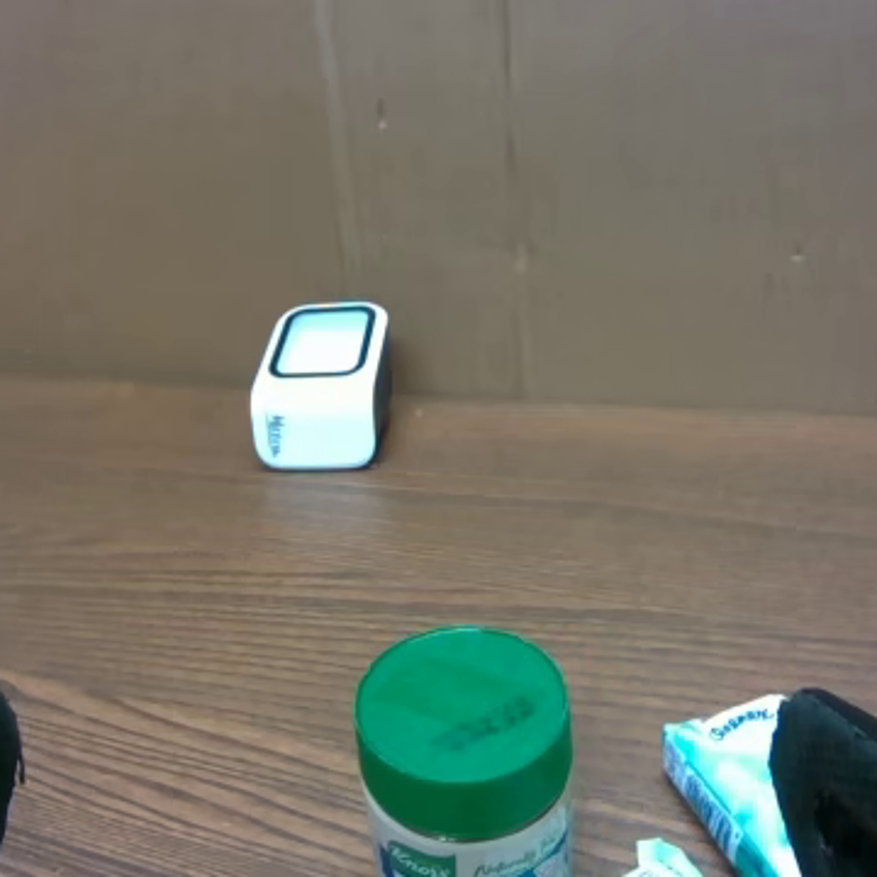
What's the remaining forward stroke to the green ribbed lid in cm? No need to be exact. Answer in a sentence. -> The fingertips would draw level with the green ribbed lid after a forward move of 11 cm.
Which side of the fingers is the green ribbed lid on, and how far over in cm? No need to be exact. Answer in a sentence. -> Taken left-right from the claw, the green ribbed lid is located 2 cm to the right.
